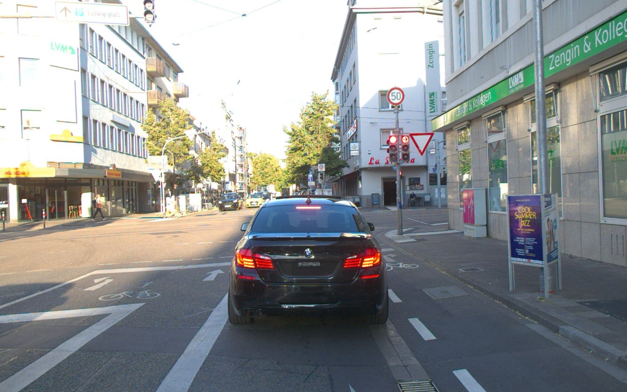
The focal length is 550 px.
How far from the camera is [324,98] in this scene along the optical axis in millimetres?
50480

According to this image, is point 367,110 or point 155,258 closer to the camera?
point 155,258

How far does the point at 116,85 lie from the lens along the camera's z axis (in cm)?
4428

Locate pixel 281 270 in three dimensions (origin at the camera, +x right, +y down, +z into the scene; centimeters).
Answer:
(-33, 74, 572)

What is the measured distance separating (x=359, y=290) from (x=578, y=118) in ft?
22.4

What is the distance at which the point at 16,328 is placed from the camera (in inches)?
258

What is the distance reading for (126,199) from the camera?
4586 centimetres

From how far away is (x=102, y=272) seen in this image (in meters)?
11.1

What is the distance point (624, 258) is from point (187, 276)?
7603mm

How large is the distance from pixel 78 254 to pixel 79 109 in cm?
2454

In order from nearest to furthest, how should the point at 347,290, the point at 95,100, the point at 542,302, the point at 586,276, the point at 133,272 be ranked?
the point at 347,290 → the point at 542,302 → the point at 586,276 → the point at 133,272 → the point at 95,100

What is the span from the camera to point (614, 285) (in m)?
7.52

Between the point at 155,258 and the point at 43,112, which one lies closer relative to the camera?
the point at 155,258

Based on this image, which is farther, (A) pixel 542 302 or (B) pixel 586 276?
(B) pixel 586 276

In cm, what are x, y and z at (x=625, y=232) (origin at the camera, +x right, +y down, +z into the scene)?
(506, 56, 885)

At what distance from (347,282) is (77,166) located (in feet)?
114

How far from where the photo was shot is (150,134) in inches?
1772

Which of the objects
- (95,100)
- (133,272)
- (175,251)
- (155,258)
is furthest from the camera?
(95,100)

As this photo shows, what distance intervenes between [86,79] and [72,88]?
7.80ft

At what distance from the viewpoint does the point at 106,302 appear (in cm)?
809

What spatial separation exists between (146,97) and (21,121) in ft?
64.8

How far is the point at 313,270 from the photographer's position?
19.0 ft

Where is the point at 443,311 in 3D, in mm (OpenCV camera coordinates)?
(1647, 1392, 6945)
